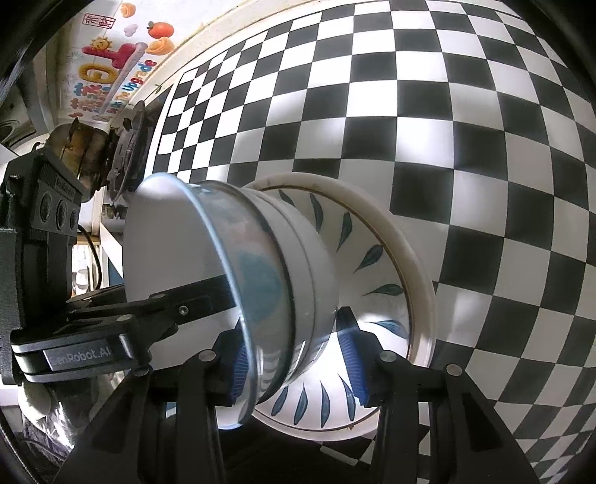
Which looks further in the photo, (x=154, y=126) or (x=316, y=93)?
(x=154, y=126)

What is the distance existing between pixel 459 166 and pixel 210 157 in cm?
26.8

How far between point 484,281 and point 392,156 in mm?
110

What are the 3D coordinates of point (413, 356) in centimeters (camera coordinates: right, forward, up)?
(6.4, 10.8, -5.7)

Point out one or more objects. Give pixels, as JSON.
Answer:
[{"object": "blue-rimmed bowl", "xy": [175, 242]}]

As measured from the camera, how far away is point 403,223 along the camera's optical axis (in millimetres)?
148

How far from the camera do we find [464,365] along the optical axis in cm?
12.2

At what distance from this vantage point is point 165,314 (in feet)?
0.348

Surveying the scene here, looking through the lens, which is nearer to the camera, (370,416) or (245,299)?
(245,299)

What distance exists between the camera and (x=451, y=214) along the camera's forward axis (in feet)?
0.426

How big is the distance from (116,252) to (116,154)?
11.26 inches

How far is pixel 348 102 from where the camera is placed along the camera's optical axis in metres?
0.164

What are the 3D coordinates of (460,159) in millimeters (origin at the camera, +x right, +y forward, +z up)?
(112, 122, 64)

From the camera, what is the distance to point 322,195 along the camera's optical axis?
138 mm

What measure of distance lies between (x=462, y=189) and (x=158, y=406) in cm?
20.2

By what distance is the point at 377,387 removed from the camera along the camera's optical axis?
6.9cm

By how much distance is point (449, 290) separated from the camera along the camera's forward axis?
0.433ft

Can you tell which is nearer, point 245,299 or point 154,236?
point 245,299
